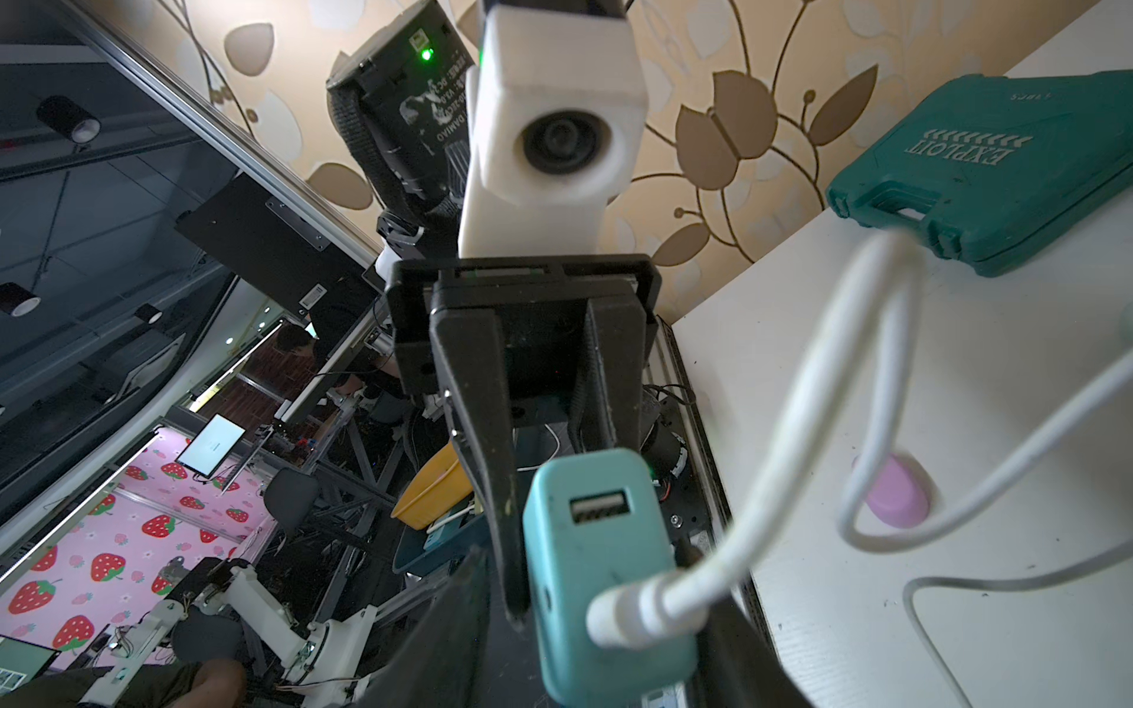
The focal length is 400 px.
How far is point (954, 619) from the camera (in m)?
0.269
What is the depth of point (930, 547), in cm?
29.8
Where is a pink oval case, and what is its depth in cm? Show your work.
Location: (895, 497)
Edges: (877, 517), (916, 478)
Span in the image = √((916 − 877)² + (517 − 478)²) = 55 px
True span ≈ 4.3 cm
Distance from the camera = focal length × true span / span in the image = 400 × 4.3 / 55 = 31.3 cm
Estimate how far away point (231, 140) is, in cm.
60.0
